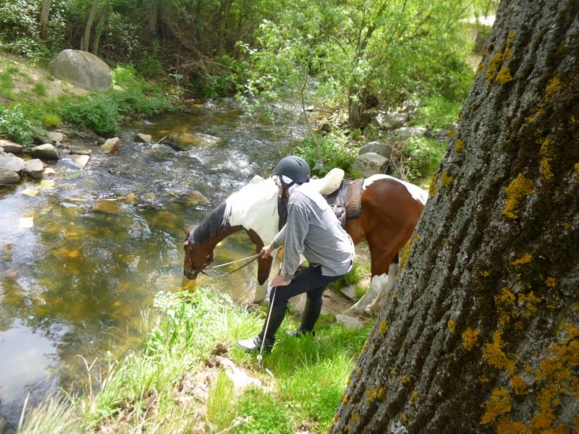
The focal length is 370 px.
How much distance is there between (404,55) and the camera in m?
10.1

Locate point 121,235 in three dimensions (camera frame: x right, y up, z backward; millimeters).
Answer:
(-2914, -320, -6391)

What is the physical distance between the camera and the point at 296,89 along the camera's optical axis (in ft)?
29.4

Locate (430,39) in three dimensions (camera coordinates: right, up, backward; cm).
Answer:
(407, 511, -1061)

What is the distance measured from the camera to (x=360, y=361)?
63.9 inches

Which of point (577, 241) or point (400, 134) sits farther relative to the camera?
point (400, 134)

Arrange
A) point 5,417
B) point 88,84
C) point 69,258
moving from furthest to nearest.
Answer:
point 88,84 > point 69,258 > point 5,417

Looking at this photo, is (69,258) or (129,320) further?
(69,258)

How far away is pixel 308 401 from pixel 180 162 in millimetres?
8005

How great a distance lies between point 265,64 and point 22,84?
7122mm

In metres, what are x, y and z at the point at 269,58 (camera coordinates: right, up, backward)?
(-0.44, 3.51, -8.20)

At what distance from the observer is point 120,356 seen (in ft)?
13.6

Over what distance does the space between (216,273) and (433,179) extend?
4.93 metres

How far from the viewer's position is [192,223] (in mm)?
7066

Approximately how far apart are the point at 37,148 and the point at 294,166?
7.43 metres

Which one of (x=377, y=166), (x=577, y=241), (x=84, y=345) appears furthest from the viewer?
(x=377, y=166)

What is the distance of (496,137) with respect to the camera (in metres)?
1.03

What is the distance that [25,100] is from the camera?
9.66m

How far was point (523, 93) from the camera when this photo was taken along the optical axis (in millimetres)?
956

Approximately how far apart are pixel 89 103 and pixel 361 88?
7.88m

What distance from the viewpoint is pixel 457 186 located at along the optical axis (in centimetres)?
116

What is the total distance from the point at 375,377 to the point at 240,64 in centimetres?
1802

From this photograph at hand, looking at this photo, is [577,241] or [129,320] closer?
[577,241]
